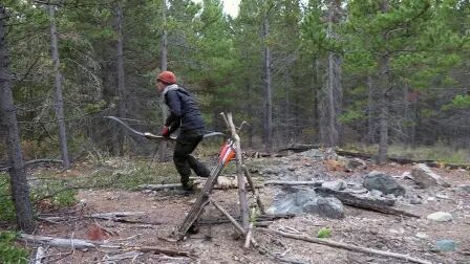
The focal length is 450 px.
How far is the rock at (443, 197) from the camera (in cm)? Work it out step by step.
Edges: (435, 195), (450, 198)
Physical size ≈ 30.5 cm
Size in the image = √((450 − 435)² + (198 − 195)²) = 15 px
Distance from the camera = focal length × physical size ÷ size in the image = 450 × 30.5 ÷ 15 = 915.0 cm
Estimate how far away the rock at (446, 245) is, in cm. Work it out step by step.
Edges: (434, 245), (456, 245)
Physical size ≈ 30.1 cm
Size in the image = 456 − 434 = 22 px
Distance from the camera = focal length × physical size ÷ size in the image = 450 × 30.1 ÷ 22 = 615.7 cm
